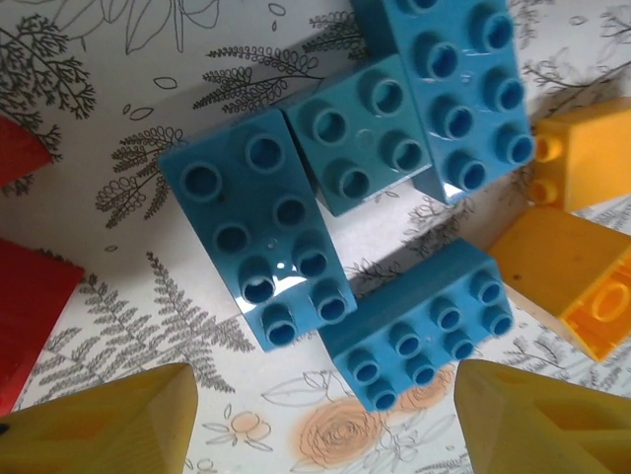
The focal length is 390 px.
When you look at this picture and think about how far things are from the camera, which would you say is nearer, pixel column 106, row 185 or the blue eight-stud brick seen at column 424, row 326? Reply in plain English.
Between pixel column 106, row 185 and the blue eight-stud brick seen at column 424, row 326, the lens is nearest to pixel column 106, row 185.
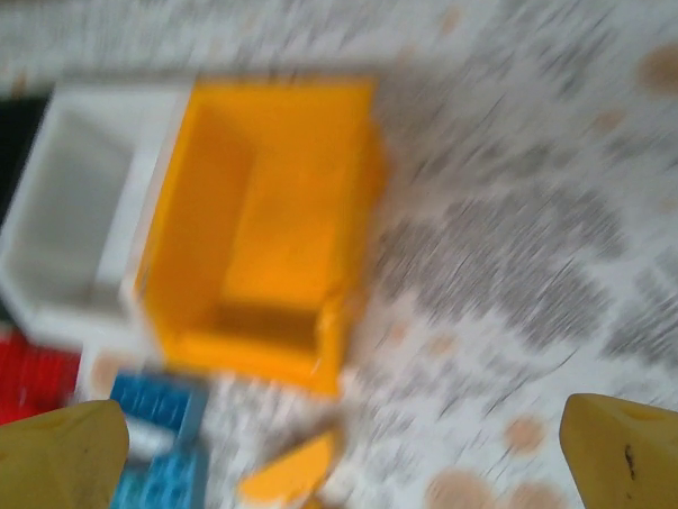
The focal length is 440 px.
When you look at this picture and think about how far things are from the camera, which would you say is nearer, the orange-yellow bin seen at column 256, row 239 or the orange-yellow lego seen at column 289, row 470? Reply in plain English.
Between the orange-yellow bin seen at column 256, row 239 and the orange-yellow lego seen at column 289, row 470, the lens is nearest to the orange-yellow lego.
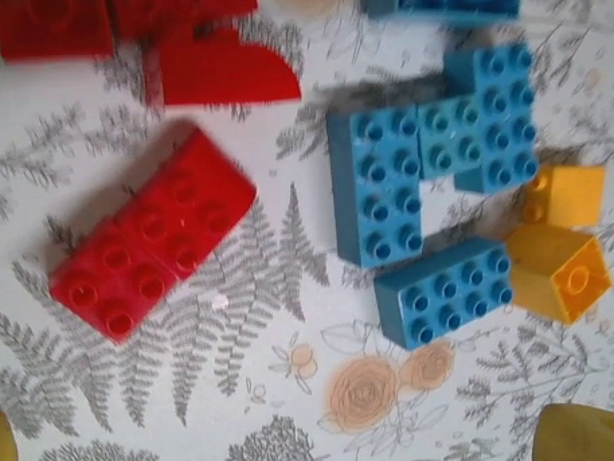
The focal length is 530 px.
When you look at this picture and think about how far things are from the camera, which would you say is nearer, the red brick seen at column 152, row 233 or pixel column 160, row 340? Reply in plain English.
Between the red brick seen at column 152, row 233 and pixel column 160, row 340, the lens is nearest to the red brick seen at column 152, row 233.
